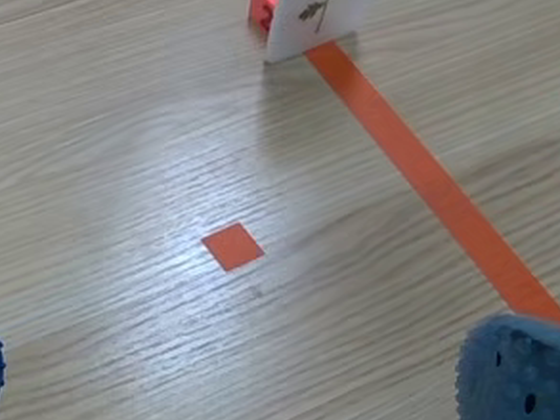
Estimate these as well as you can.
Operator: pixel (188, 300) further from lens than pixel (178, 14)
Robot: no
Operator: Depth-wise, pixel (278, 62) or pixel (115, 256): which comes first?
Robot: pixel (115, 256)
Operator: Based on this photo, what's the distance between pixel (115, 256) and pixel (178, 14) (millimetres)?
Robot: roughly 156 millimeters
Operator: Quick sanity check: pixel (258, 41) more than 180 millimeters out from the camera?
Robot: yes
Operator: Give me the range from the camera to pixel (448, 86). Measure in millimetres.
Robot: roughly 407 millimeters
Operator: Is pixel (262, 220) less than 830 millimeters out from the lens?
Robot: yes
Operator: How far is it from pixel (448, 86) over to pixel (262, 220) (millimetres)?
Robot: roughly 133 millimeters
Operator: What is the direct line distance between pixel (278, 62) and pixel (188, 300) (millimetres)?
Robot: roughly 150 millimeters
